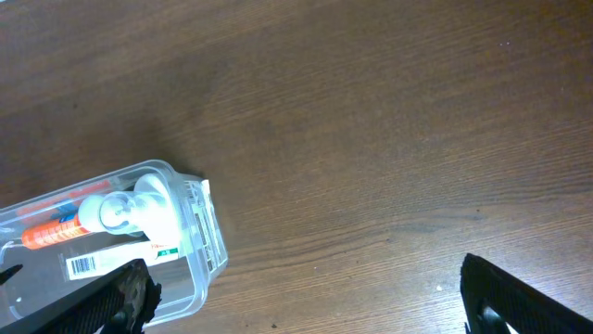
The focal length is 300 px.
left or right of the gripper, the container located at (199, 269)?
Left.

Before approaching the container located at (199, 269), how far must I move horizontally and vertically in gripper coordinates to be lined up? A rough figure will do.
Left 8 centimeters, down 12 centimeters.

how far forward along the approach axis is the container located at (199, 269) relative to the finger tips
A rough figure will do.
Roughly 12 centimeters.

